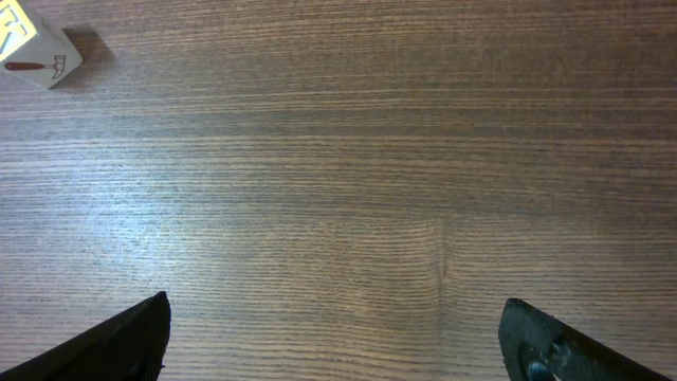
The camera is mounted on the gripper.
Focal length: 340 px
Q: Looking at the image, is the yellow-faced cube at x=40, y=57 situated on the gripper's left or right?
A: left
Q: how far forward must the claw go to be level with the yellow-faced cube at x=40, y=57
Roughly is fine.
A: about 0.13 m
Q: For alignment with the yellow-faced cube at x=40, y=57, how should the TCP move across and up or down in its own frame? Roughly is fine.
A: 0.17 m to the left, 0.06 m up
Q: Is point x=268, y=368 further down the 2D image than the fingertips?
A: yes
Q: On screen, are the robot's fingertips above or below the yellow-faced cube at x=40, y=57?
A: below
